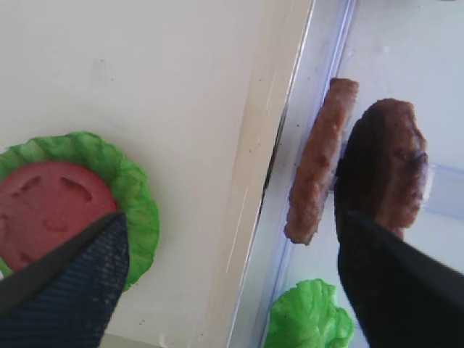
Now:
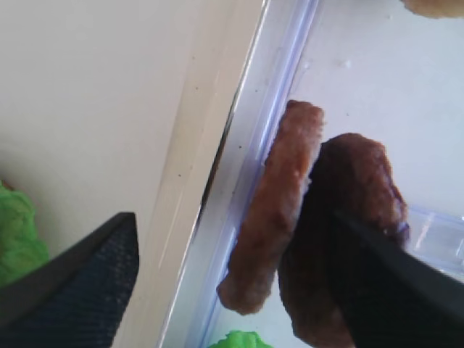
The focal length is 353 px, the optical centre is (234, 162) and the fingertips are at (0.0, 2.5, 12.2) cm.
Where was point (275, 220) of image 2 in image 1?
[320, 160]
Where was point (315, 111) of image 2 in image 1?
[351, 83]
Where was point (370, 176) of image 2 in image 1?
[396, 122]
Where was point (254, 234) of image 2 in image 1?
[306, 172]
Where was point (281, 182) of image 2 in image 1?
[324, 134]
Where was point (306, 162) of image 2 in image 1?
[342, 119]
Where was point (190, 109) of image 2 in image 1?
[255, 96]
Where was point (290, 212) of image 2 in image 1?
[331, 154]
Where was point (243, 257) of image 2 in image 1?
[299, 189]
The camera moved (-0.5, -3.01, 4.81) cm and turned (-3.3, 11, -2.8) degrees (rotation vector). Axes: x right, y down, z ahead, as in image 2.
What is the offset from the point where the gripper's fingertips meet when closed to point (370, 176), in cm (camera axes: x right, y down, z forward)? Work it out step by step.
Match in image 1: (396, 122)
Lens distortion: small
Without the rotation = (396, 122) rotated by (3.3, -11, 2.8) degrees = (323, 110)
Disparity in y = 110 − 176 = -66 px
Pixels from centre = 110 − 162 = -52 px
Depth = (focal length × move down − pixels from centre × move ahead) ÷ disparity = (353 × (-3.01) − (-52) × 4.81) ÷ (-66) = (-1062.53 − (-250.12)) ÷ (-66) = -812.41 ÷ (-66) = 12.3 cm
Right of the camera = (x − centre x) × depth ÷ focal length = (370 − 234) × 12.3 ÷ 353 = 4.7 cm
Down from the camera = (y − centre y) × depth ÷ focal length = (176 − 162) × 12.3 ÷ 353 = 0.5 cm
From the fingertips = (right, down, depth) − fingertips = (4.7, 0.5, 12.3) − (0.0, 2.5, 12.2) = (4.7, -2.0, 0.1) cm
If I closed now, would that point be between the fingertips? no
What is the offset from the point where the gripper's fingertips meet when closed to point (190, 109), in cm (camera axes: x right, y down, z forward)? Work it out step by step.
Match in image 1: (255, 96)
Lens distortion: small
Without the rotation = (255, 96) rotated by (3.3, -11, 2.8) degrees = (191, 74)
Disparity in y = 74 − 109 = -35 px
Pixels from centre = 74 − 162 = -88 px
Depth = (focal length × move down − pixels from centre × move ahead) ÷ disparity = (353 × (-3.01) − (-88) × 4.81) ÷ (-35) = (-1062.53 − (-423.28)) ÷ (-35) = -639.25 ÷ (-35) = 18.3 cm
Right of the camera = (x − centre x) × depth ÷ focal length = (190 − 234) × 18.3 ÷ 353 = -2.3 cm
Down from the camera = (y − centre y) × depth ÷ focal length = (109 − 162) × 18.3 ÷ 353 = -2.7 cm
From the fingertips = (right, down, depth) − fingertips = (-2.3, -2.7, 18.3) − (0.0, 2.5, 12.2) = (-2.3, -5.2, 6.1) cm
If I closed now, would that point be between the fingertips? no
